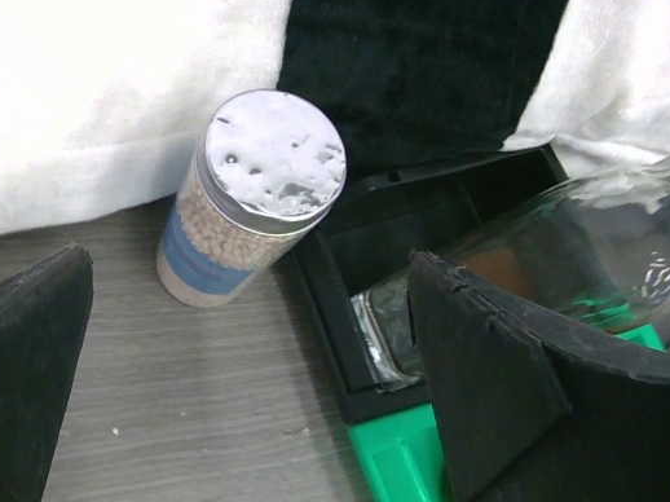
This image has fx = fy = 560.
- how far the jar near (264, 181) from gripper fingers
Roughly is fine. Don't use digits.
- sixty-one millimetres
